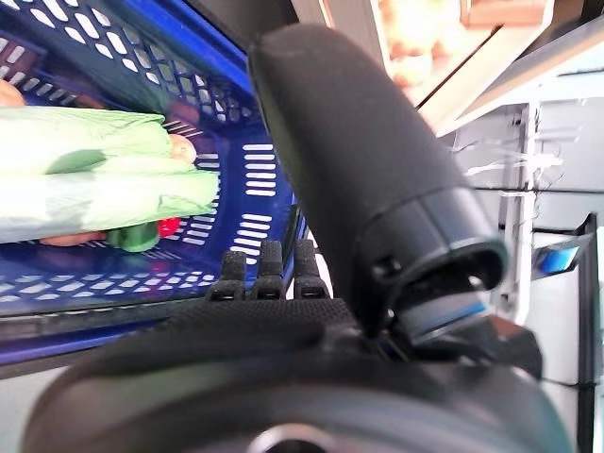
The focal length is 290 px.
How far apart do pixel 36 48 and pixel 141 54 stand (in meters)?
0.11

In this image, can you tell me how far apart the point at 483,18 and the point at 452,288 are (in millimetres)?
621

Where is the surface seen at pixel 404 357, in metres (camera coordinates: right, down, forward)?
(0.022, 0.028, 0.058)

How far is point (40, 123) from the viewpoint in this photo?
31.2 cm

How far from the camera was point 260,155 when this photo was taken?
46.1cm

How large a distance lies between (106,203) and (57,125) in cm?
9.9

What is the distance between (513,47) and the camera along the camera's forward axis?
0.44 m

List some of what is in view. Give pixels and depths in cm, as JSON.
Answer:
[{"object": "leafy vegetables", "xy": [105, 180], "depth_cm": 34.5}]

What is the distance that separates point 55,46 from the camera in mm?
289

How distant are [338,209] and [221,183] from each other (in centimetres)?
45.7

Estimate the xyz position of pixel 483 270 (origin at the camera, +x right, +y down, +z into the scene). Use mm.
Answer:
(40, 10, 60)

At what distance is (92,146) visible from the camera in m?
0.35

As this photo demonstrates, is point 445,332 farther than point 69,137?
No

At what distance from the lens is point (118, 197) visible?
34.9cm

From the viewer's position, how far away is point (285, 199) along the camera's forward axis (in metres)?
0.46

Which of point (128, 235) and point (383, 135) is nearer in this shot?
point (383, 135)

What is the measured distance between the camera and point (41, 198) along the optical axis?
12.02 inches

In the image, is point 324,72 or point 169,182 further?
point 169,182
